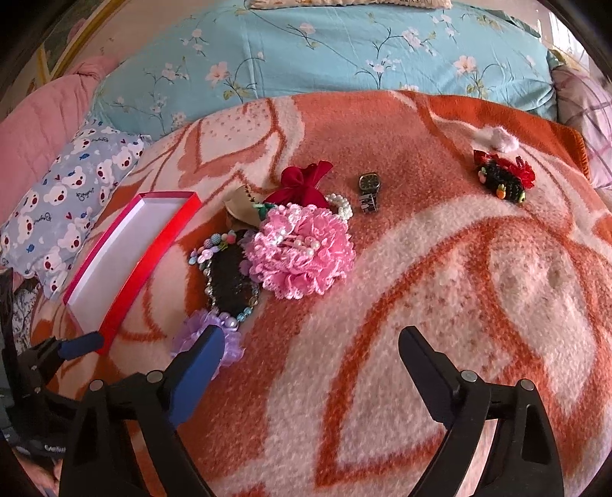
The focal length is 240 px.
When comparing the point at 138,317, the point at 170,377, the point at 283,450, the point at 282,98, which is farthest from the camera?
the point at 282,98

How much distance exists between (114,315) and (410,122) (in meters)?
0.56

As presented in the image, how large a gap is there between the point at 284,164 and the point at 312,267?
25.8 cm

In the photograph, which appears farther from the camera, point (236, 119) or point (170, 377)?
point (236, 119)

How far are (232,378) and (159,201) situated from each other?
374 millimetres

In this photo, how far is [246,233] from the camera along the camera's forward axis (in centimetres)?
26.8

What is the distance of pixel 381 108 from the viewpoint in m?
0.38

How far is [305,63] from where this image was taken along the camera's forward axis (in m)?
0.37

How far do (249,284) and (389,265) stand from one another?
138mm

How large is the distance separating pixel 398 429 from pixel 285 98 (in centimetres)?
53.7

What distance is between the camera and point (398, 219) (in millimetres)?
233

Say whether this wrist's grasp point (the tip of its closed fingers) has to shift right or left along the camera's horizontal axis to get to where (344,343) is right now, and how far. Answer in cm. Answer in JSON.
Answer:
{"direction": "right", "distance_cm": 2.3}

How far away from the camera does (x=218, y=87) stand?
1.363ft

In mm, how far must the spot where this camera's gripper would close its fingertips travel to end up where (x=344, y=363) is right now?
45

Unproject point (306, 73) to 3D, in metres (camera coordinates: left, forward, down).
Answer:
(0.009, 0.389, -0.406)

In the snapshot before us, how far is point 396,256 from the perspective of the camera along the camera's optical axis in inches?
8.06

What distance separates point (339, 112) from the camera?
1.296ft

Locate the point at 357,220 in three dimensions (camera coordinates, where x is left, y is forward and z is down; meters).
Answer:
(-0.051, 0.251, -0.045)

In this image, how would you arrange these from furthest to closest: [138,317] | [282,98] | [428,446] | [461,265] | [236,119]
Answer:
[236,119] > [282,98] > [138,317] > [461,265] > [428,446]

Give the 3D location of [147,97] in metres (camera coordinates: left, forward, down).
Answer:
(0.455, 0.411, -0.458)

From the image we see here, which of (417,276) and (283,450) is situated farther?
(417,276)

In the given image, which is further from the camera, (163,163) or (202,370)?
(163,163)

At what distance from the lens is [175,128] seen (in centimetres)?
49.9

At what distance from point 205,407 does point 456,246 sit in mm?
262

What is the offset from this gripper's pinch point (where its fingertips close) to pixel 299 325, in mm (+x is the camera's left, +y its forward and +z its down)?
(10, 55, 14)

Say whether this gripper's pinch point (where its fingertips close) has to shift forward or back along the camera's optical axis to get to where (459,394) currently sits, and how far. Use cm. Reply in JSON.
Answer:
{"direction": "back", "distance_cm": 7.0}

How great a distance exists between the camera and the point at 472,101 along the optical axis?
1.093 ft
